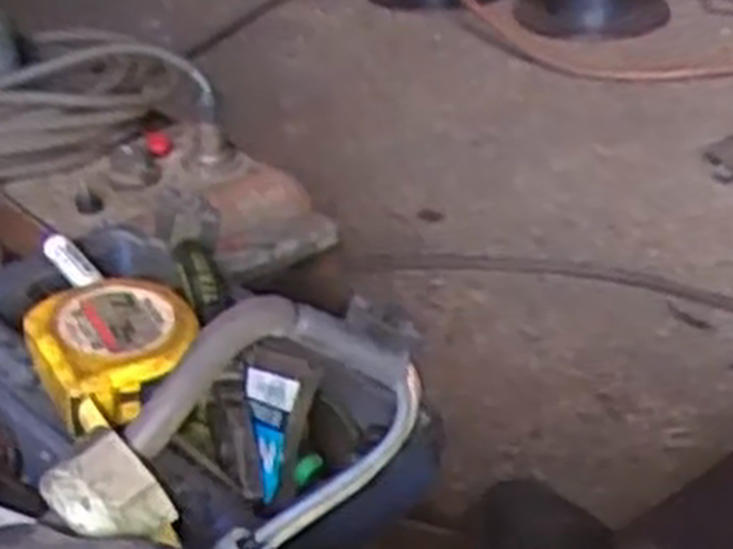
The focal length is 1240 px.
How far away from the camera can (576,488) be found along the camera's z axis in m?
1.050

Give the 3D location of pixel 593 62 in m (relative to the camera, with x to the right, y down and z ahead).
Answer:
(0.331, -0.311, 1.785)

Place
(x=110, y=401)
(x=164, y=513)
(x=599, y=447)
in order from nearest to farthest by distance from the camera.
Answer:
(x=164, y=513)
(x=110, y=401)
(x=599, y=447)

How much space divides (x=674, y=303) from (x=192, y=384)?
3.491 ft

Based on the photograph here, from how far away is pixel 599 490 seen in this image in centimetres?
104.2

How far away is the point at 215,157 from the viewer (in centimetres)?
89.7

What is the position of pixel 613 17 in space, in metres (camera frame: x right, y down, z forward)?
(0.378, -0.395, 1.871)

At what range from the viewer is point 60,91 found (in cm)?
88.7

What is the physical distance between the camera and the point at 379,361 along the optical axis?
299 millimetres

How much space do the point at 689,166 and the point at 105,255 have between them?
99.1cm

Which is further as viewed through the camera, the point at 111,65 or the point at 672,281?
the point at 672,281

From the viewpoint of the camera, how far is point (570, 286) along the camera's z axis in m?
1.302

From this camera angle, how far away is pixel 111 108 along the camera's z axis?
897mm

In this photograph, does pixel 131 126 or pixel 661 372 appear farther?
pixel 661 372

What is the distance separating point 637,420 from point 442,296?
0.879 ft

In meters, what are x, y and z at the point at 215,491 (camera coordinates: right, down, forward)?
(-0.063, 0.092, 0.532)

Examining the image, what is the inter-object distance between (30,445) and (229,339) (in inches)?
14.73

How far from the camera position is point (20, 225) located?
852 mm

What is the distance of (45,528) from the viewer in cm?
25.8

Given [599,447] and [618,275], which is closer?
[599,447]

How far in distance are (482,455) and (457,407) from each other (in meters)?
0.059

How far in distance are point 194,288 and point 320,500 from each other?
0.312 metres

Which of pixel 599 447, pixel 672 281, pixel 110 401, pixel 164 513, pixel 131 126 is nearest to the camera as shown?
pixel 164 513
